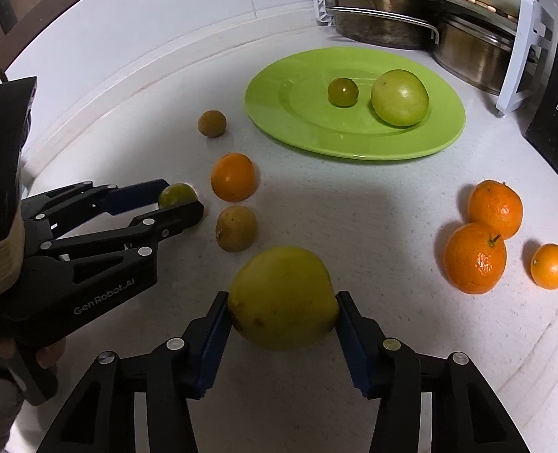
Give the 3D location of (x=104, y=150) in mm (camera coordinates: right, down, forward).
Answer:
(-250, -110, 276)

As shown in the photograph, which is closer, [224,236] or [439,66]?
[224,236]

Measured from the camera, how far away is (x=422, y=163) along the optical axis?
167mm

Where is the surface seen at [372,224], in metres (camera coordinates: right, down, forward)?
(0.059, -0.002, 0.149)

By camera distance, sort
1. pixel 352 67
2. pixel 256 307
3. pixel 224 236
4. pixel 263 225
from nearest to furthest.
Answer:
pixel 256 307, pixel 224 236, pixel 263 225, pixel 352 67

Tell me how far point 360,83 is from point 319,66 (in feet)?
0.203

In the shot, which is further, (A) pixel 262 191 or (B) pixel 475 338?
(A) pixel 262 191

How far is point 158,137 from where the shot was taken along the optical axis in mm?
251

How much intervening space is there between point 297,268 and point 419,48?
0.430 meters

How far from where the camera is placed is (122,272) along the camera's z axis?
8.8cm

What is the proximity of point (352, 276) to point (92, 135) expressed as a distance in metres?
0.458

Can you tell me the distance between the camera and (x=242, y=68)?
1.008 feet

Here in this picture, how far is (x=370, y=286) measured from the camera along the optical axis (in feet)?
0.426

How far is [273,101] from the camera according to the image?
0.706 ft

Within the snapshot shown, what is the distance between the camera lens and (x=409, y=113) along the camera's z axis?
0.517ft

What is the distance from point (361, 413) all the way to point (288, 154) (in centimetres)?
18.7

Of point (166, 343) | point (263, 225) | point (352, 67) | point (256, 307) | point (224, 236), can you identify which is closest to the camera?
point (166, 343)

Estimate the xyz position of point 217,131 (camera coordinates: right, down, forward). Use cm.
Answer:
(-5.8, -8.9, 21.5)

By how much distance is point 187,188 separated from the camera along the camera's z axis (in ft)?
0.547

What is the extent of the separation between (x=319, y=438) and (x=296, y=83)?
0.308m

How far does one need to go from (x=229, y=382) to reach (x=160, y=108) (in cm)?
34.0

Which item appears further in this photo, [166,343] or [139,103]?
[139,103]

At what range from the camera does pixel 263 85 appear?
0.231m
